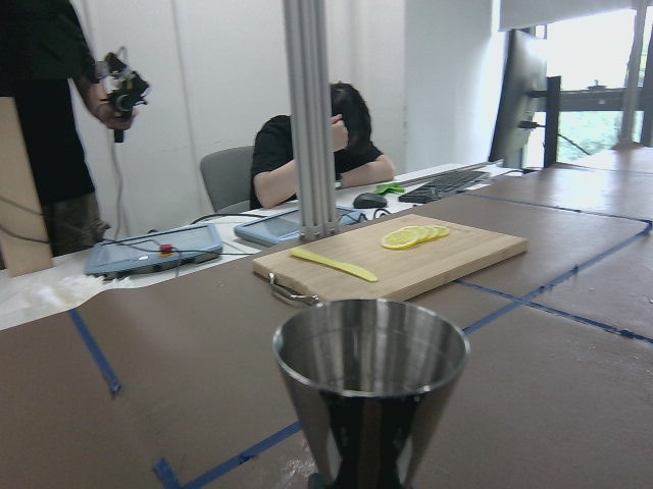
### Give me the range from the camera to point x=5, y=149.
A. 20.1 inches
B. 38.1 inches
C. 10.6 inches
B

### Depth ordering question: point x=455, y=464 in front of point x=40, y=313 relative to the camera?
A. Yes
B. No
A

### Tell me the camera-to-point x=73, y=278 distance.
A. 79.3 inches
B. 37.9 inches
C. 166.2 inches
B

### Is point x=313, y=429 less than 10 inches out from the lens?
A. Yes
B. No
A

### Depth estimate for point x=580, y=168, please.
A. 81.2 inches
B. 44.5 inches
B

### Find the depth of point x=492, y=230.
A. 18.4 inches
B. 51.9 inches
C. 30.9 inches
C

